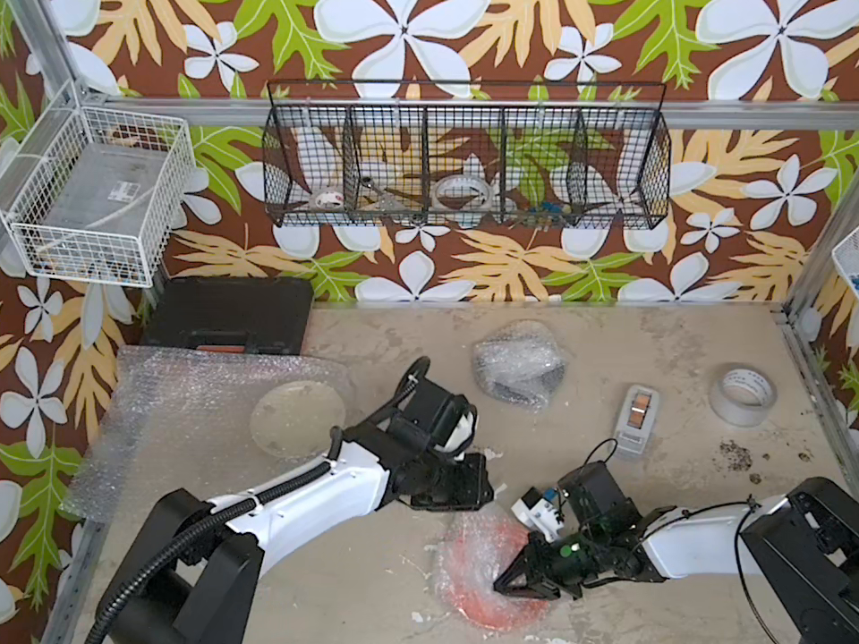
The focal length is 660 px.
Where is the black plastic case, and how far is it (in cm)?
(248, 314), 121.0 cm
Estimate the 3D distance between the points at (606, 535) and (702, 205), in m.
0.627
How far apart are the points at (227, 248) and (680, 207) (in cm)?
78.8
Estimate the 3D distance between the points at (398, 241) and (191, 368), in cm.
41.3
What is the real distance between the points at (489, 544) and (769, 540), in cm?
44.0
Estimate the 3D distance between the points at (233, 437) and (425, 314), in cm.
40.8
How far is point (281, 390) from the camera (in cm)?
108.3
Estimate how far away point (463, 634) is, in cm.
85.9
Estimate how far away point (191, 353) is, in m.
1.088
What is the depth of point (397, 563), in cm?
91.7
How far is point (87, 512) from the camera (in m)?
0.950
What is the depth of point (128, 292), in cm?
112.8
